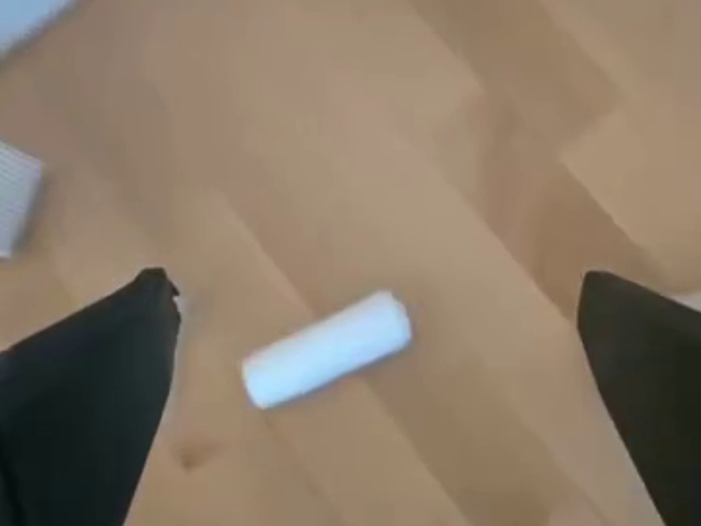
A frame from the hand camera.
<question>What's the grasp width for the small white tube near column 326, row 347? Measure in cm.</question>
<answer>2.8cm</answer>
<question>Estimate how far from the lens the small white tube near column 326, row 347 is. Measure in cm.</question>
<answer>28.4cm</answer>
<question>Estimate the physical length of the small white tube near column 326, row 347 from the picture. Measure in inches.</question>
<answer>3.2in</answer>
